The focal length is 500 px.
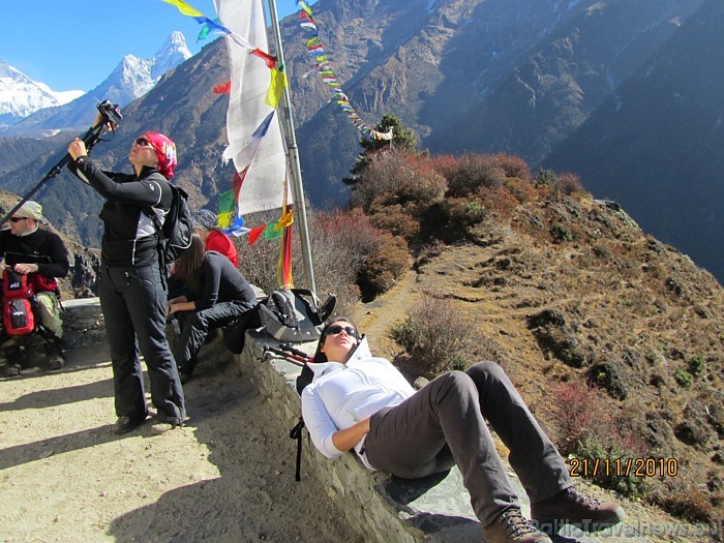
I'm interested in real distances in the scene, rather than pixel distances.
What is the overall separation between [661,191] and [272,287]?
240ft

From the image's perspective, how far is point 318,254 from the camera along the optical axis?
10.2m

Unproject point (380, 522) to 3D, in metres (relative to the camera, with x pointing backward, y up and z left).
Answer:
(-2.03, -1.03, -0.07)

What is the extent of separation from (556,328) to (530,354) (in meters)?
1.19

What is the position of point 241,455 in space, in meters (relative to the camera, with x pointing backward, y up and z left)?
(-3.04, -1.13, 0.74)

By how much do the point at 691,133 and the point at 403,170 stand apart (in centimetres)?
7403

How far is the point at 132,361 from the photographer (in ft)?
10.2

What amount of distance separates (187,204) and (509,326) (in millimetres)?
8545

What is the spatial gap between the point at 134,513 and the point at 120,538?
17cm

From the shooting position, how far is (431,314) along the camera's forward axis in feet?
28.0

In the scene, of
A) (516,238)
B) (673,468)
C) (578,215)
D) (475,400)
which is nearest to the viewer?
(475,400)

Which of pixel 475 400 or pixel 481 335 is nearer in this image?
pixel 475 400

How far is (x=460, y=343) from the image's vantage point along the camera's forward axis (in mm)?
8352

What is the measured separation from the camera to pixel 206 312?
399 cm

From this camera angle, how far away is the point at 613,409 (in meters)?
8.69

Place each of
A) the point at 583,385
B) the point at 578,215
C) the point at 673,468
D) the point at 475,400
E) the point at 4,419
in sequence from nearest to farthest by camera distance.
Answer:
the point at 475,400, the point at 4,419, the point at 673,468, the point at 583,385, the point at 578,215

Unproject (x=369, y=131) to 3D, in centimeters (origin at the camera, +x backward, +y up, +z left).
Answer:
(-787, 221, -12)

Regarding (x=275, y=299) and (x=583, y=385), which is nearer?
(x=275, y=299)

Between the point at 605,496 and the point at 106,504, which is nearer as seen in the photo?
the point at 106,504

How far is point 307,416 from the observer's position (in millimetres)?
2238

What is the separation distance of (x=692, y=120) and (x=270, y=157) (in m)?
89.8

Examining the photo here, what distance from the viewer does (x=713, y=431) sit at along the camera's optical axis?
930 centimetres

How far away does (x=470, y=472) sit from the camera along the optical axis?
67.0 inches
